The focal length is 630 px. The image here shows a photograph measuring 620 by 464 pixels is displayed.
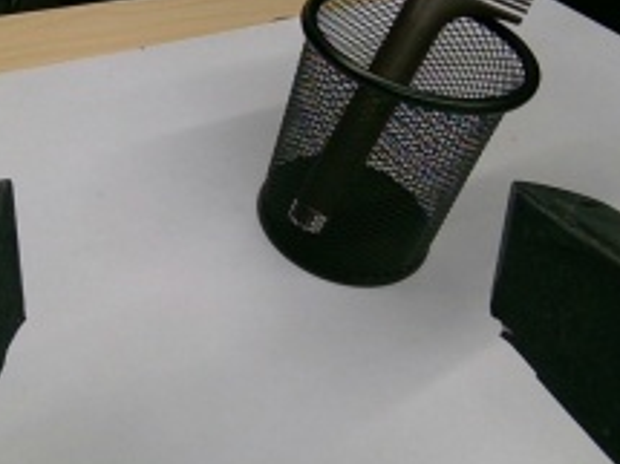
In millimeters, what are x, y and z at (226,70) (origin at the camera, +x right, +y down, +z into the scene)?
(-51, -98, 376)

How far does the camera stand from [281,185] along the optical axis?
10.69 inches

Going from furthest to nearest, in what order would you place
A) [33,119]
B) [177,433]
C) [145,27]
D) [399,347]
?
[145,27], [33,119], [399,347], [177,433]

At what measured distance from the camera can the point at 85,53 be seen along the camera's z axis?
1.271 feet

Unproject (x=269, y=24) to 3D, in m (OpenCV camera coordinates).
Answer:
(-0.029, -0.144, 0.430)

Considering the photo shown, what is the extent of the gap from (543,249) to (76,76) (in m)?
0.304

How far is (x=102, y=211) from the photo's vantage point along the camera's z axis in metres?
0.271

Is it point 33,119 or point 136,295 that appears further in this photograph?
point 33,119

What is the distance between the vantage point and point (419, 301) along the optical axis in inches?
11.13

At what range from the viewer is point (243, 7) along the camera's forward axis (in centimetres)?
48.5

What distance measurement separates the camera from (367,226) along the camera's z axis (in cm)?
25.7

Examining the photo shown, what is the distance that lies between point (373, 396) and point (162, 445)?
8.1 cm

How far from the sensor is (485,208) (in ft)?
1.121

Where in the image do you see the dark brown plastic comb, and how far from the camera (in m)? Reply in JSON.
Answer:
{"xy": [416, 15], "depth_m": 0.208}

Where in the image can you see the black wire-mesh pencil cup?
(393,145)

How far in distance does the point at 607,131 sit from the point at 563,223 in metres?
0.379

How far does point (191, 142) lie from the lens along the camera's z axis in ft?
1.051

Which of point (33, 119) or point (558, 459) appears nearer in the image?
point (558, 459)

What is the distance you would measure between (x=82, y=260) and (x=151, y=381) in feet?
0.205
